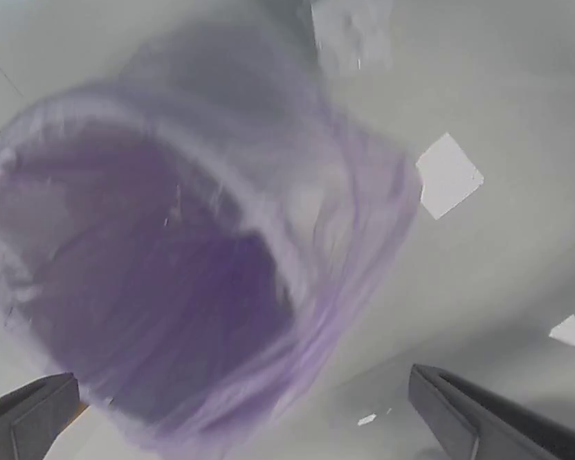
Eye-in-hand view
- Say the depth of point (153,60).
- About 36.5 centimeters.
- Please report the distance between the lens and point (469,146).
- About 33.4 centimeters.
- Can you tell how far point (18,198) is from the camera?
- About 19.8 centimeters.
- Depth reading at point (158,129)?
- About 14.5 centimeters.
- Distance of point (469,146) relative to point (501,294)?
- About 17.8 centimeters.
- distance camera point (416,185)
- About 36.2 centimeters.
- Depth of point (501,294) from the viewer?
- About 38.5 centimeters.
